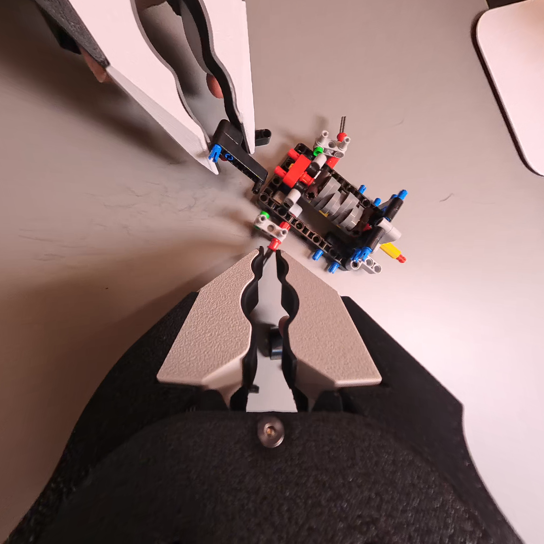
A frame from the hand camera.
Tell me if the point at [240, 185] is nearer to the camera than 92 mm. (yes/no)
no
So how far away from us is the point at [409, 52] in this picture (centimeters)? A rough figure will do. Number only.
20
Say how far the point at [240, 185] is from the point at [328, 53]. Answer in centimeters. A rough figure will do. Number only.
14
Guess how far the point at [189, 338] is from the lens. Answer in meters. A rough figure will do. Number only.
0.08
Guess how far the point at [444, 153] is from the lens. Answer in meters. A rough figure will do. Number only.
0.20
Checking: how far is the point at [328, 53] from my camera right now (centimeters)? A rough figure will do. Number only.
19
